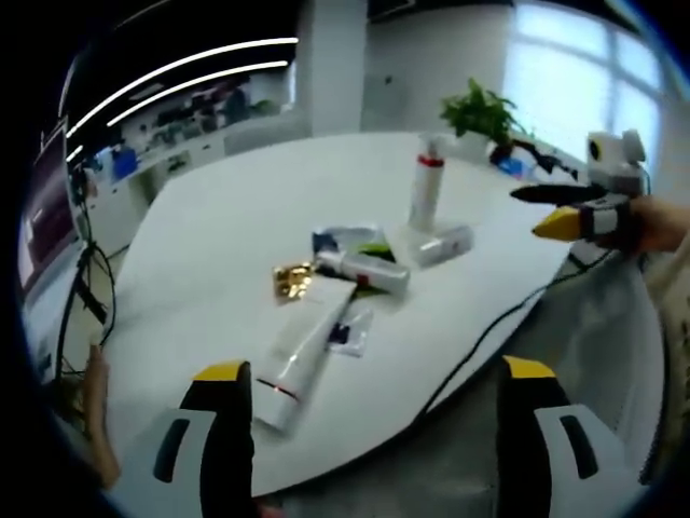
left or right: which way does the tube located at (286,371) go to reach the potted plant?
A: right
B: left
A: right
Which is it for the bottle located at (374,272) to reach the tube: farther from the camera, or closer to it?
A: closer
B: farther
A: closer
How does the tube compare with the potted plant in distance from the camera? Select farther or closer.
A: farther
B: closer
B: closer
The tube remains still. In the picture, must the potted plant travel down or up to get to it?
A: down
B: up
A: down
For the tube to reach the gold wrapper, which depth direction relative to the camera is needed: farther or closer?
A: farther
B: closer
A: farther
